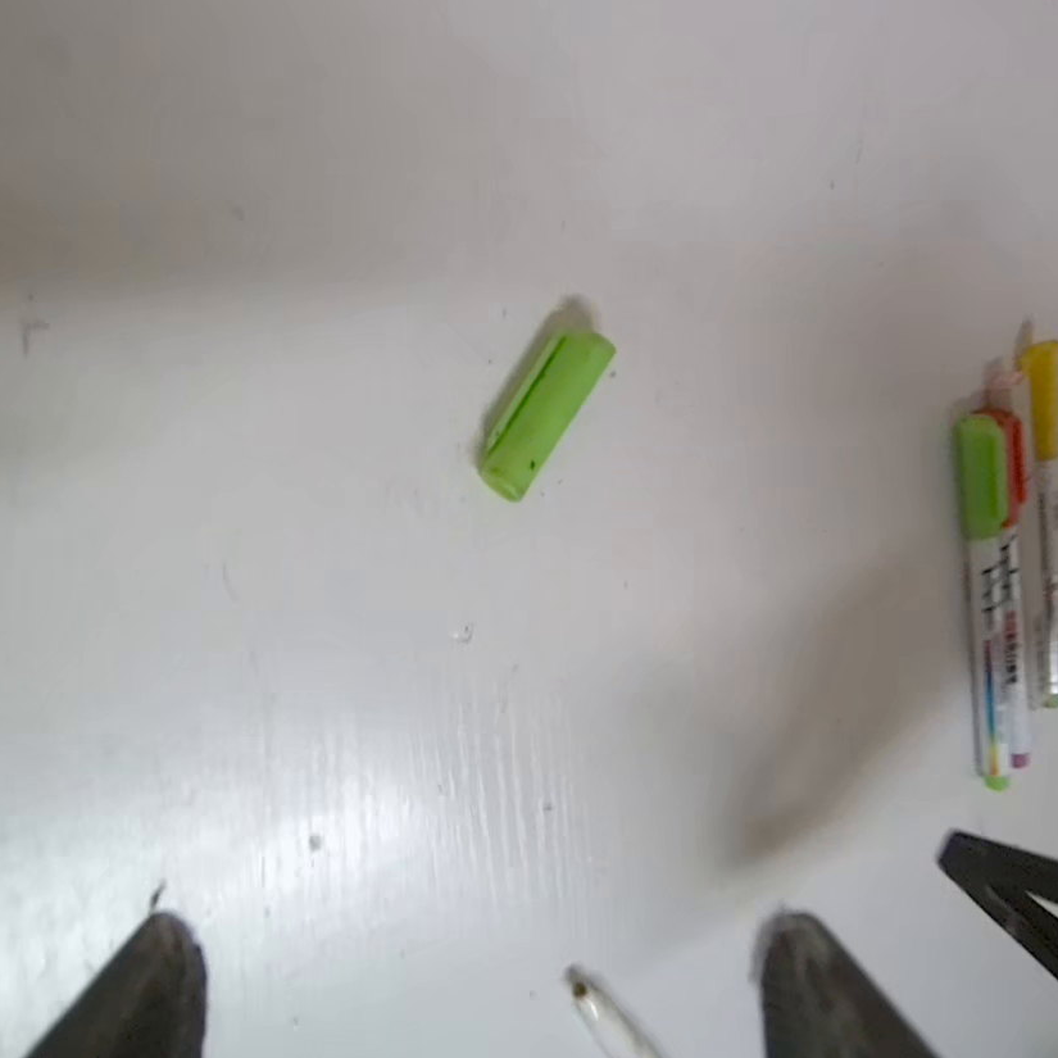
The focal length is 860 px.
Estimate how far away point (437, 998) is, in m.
0.204
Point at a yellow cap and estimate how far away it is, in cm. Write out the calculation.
Pixel: (1040, 362)
Endpoints: (1041, 343), (1041, 459)
Apparent span = 459 − 343 = 116 px
Physical span ≈ 4.0 cm
Distance = focal length × physical span ÷ apparent span = 860 × 4.0 ÷ 116 = 29.7 cm
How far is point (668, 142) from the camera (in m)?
0.212
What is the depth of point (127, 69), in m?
0.145
